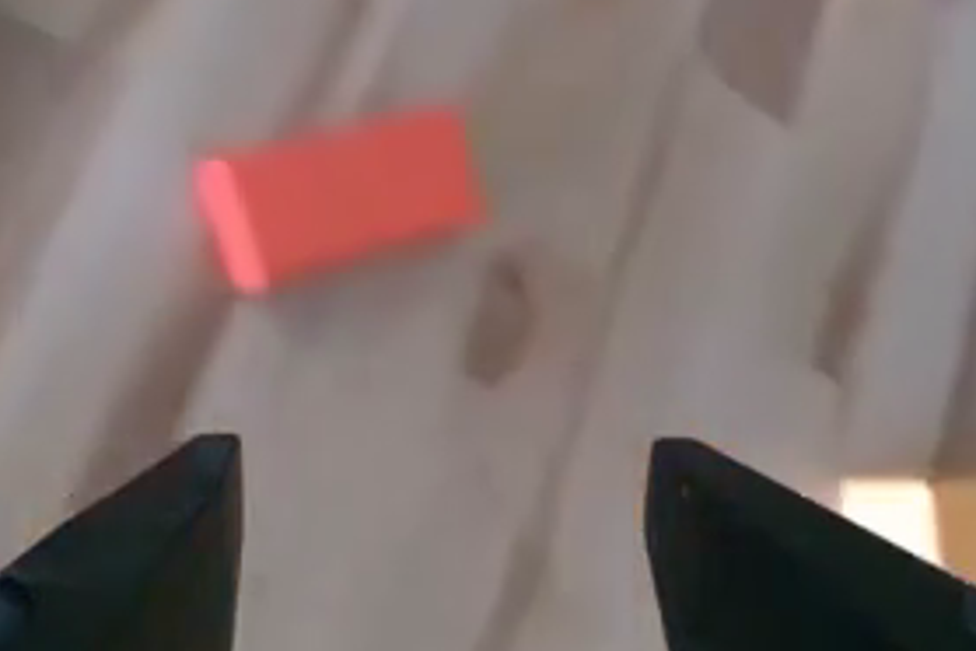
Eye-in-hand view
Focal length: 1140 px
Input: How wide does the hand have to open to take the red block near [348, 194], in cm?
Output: In reality, the red block near [348, 194] is 2.9 centimetres wide.
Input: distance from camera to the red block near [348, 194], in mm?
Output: From where the picture was taken, the red block near [348, 194] is about 258 millimetres away.
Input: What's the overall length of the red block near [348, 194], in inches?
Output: Lengthwise, the red block near [348, 194] comes in at around 2.5 inches.
